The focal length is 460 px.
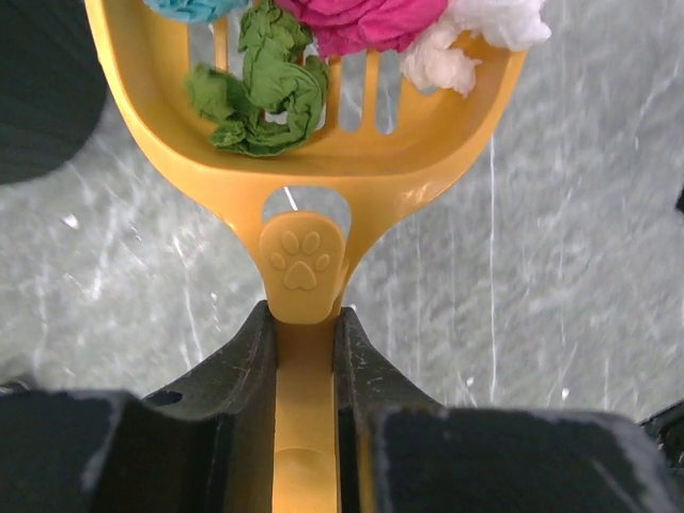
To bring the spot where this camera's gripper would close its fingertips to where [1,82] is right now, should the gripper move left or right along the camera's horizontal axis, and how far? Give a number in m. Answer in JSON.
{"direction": "left", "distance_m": 0.161}

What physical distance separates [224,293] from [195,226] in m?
0.066

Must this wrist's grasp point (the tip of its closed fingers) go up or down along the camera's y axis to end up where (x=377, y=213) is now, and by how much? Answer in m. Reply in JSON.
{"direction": "up", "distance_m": 0.030}

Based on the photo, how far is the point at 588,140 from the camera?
0.457 meters

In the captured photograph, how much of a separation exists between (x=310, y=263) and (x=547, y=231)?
40.5cm

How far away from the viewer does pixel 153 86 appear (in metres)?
0.120

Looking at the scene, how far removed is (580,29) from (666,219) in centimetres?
21.1

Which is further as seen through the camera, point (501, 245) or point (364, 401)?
point (501, 245)

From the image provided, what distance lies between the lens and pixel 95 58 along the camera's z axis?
1.116 ft

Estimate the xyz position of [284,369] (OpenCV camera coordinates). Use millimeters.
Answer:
(-12, 23, 93)

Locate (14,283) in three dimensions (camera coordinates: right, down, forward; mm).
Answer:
(-282, 23, 386)

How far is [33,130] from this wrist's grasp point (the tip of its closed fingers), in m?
0.251

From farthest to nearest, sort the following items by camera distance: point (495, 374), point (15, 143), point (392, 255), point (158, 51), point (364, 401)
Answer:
point (495, 374)
point (392, 255)
point (15, 143)
point (158, 51)
point (364, 401)

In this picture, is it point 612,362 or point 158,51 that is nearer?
point 158,51

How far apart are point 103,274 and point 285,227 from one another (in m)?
0.346

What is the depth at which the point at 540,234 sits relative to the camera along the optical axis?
1.506 ft

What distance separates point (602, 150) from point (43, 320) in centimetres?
54.7

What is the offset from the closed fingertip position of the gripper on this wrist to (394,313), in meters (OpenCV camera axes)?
(0.060, 0.036, 0.294)

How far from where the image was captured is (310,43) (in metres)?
0.111

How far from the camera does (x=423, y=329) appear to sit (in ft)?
1.473

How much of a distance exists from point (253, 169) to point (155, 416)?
0.093m

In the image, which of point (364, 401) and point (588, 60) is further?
point (588, 60)

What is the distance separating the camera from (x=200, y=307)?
16.27 inches

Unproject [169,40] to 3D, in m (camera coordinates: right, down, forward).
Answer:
(-0.047, -0.058, 0.123)

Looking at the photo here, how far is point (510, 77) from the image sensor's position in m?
0.110

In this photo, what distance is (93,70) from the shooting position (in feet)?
1.107

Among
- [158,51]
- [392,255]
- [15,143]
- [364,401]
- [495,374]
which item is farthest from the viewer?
[495,374]
